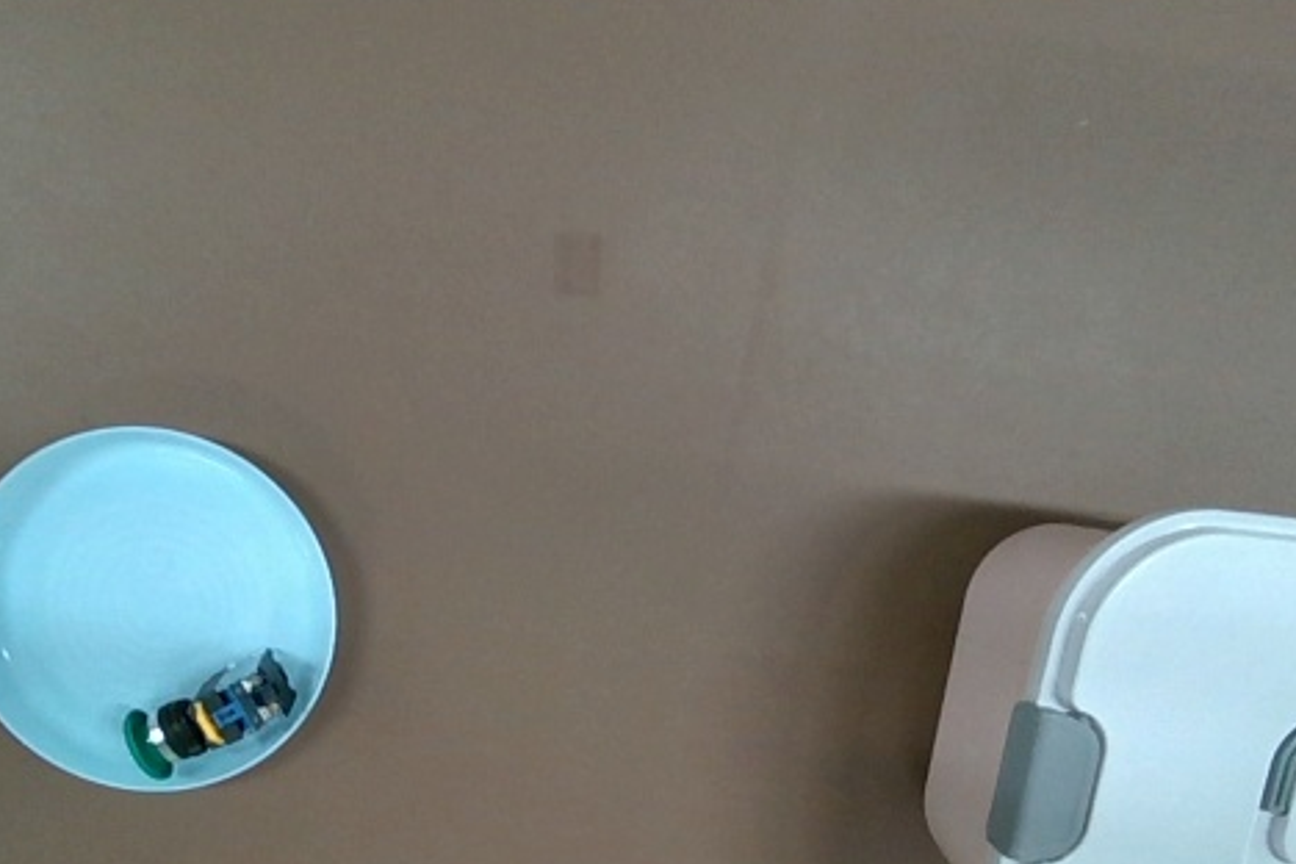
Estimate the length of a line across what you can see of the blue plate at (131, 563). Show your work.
Actual span ≈ 18.2 cm
Edge pixels: (145, 430), (145, 790)
Apparent span = 790 − 430 = 360 px
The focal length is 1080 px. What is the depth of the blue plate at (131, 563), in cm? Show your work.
Depth = focal length × actual span ÷ apparent span = 1080 × 18.2 ÷ 360 = 54.6 cm
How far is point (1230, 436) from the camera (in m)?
0.568
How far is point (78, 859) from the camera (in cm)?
56.9
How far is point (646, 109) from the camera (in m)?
0.517
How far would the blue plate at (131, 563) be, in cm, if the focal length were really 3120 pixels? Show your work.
Depth = focal length × actual span ÷ apparent span = 3120 × 18.2 ÷ 360 = 157.7 cm
